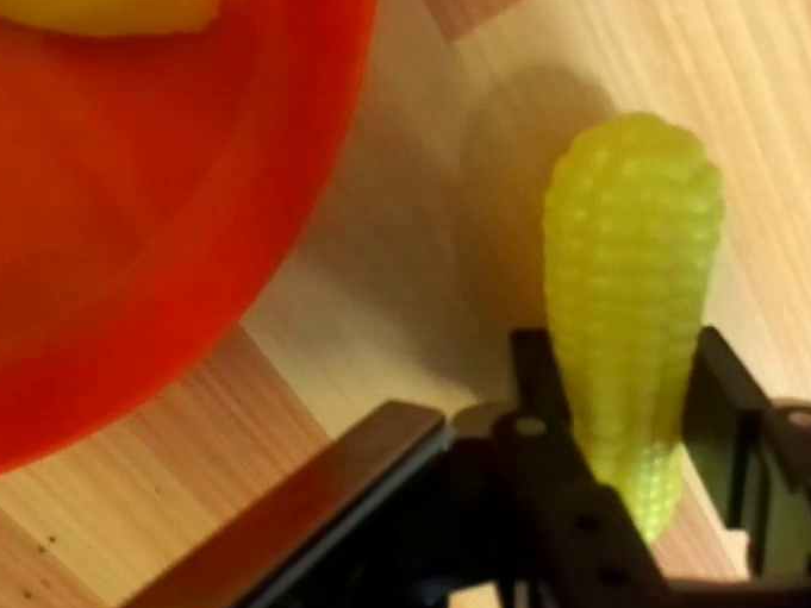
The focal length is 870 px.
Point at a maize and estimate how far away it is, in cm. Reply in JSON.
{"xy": [634, 257], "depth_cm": 13.9}
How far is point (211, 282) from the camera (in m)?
0.14
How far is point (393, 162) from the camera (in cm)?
15.8
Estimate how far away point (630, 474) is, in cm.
16.1
